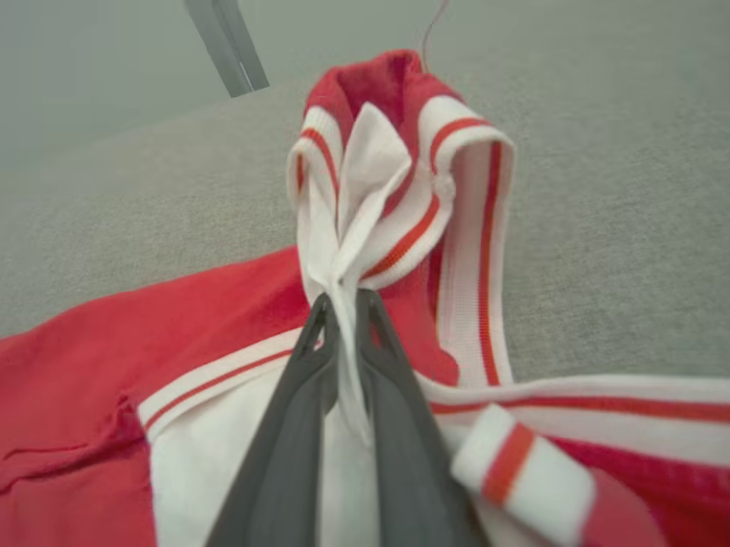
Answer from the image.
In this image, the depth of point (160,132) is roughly 30.9 cm.
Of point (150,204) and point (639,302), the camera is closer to point (639,302).
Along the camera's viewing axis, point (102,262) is 20.9 cm out.
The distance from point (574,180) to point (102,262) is 25.6 cm.
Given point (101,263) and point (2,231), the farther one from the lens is point (2,231).
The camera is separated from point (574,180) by 17.7 cm.
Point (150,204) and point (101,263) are 5.0 cm apart.
